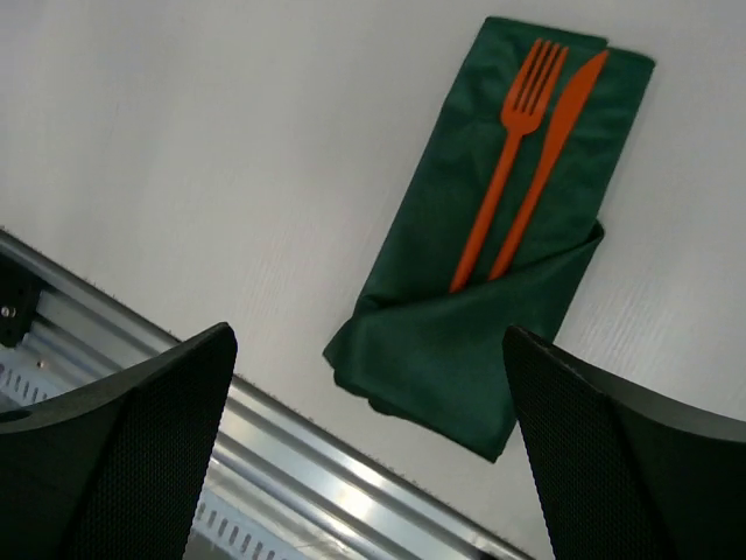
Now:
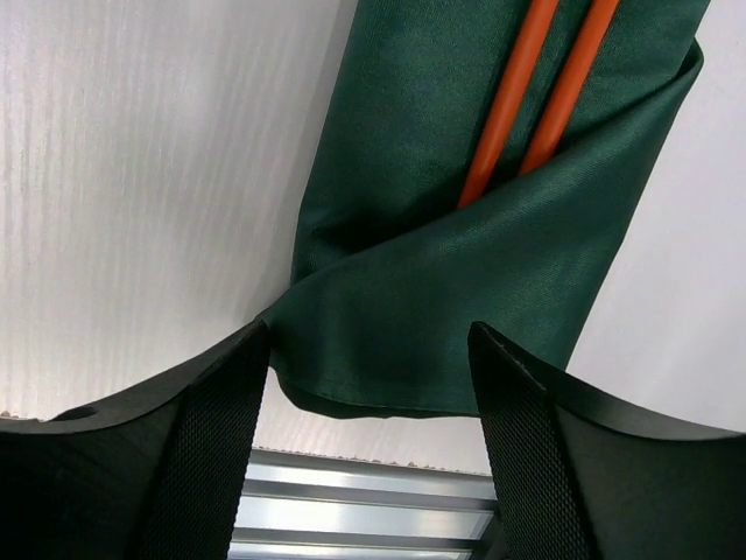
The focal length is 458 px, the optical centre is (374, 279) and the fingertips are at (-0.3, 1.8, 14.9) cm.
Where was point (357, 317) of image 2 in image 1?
[373, 340]
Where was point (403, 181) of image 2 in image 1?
[417, 278]
